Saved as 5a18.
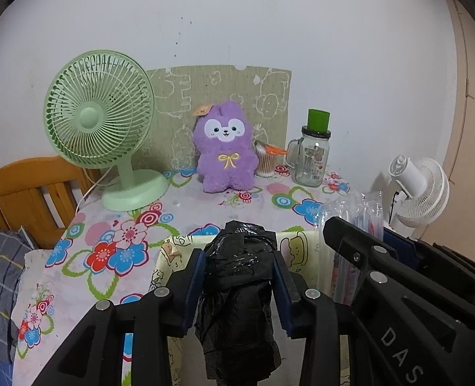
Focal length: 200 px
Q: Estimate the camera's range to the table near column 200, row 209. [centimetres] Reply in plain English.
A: Approximately 39.1 centimeters.
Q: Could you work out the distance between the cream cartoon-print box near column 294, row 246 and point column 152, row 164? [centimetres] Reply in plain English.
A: The distance is about 46.8 centimeters.
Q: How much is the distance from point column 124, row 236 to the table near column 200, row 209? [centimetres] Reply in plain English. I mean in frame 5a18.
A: Estimated: 15.7 centimeters.
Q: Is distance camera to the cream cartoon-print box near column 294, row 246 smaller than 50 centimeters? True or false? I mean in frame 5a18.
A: true
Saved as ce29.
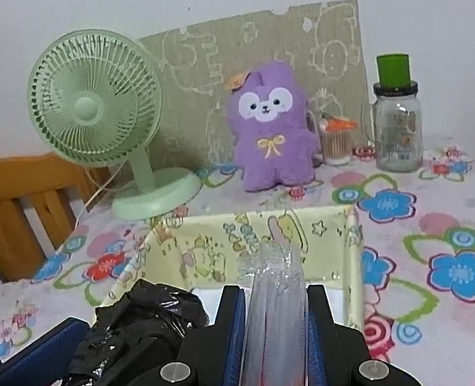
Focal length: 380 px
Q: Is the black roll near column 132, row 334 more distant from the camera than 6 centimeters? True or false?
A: true
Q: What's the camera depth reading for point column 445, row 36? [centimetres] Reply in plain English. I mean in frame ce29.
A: Around 58.8 centimeters.
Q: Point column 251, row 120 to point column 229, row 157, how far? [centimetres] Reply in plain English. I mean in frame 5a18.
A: About 16.3 centimeters apart.
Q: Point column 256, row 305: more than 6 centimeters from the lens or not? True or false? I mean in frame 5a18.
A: true
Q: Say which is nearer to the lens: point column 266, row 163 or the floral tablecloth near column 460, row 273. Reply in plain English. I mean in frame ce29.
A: It looks like the floral tablecloth near column 460, row 273 is nearer.
